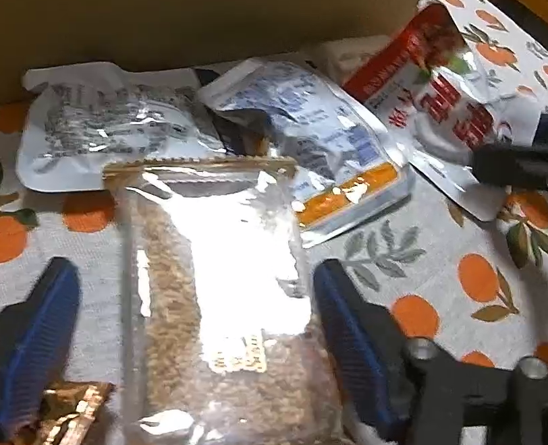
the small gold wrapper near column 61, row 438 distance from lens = 8.1 centimeters
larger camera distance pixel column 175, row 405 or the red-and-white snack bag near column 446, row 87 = The red-and-white snack bag near column 446, row 87
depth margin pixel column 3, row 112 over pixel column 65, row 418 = 5.9 centimeters
